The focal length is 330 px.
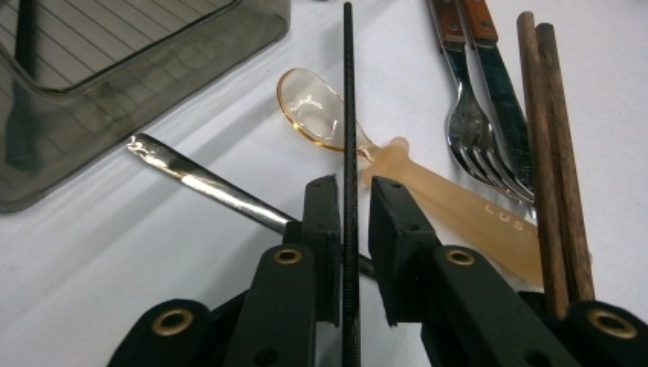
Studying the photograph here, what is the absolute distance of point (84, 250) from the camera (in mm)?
111

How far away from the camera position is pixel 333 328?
3.94 inches

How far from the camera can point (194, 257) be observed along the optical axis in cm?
11.4

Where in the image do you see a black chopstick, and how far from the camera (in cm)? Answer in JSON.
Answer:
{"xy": [349, 115], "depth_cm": 13.2}

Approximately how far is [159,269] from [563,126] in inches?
6.04

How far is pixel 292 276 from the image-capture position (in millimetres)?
63

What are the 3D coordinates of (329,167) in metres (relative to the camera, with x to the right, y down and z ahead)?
(0.002, -0.007, 0.138)

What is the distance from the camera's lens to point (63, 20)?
16.3 centimetres

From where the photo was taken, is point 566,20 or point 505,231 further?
point 566,20

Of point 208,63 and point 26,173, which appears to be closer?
point 26,173

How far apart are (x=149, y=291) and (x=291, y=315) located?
7.5cm

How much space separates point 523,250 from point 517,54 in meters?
0.134

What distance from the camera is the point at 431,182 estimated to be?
0.126 m

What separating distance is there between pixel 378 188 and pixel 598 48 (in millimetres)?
211

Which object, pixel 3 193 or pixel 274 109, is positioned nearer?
pixel 3 193

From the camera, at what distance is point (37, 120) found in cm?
10.0

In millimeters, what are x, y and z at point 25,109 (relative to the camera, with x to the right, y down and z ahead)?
(-87, -21, 95)

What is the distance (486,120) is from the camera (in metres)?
0.156
